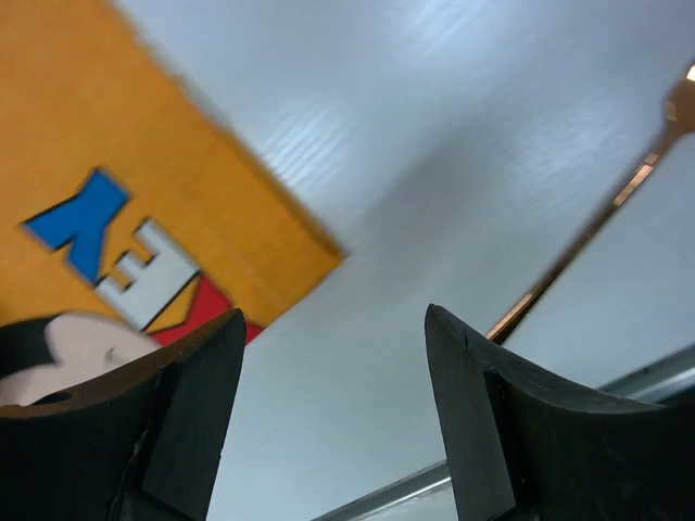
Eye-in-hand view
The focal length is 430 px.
Of pixel (53,413) and pixel (504,77), the lower depth value goes to pixel (53,413).
The range from the camera to pixel (282,454) is 11.7 inches.
In the real scene, pixel (345,130) and pixel (590,18) are separated by 4.4 inches, point to point.
Pixel (590,18) sits deeper in the scene than pixel (668,428), by 5.1 inches.
From where the picture was taken, pixel (649,286) is about 8.1 inches away.
Seen from the camera, pixel (345,130) lies at a depth of 8.1 inches.
The 3D distance between pixel (668,428) and pixel (53,413) comes to 3.1 inches.
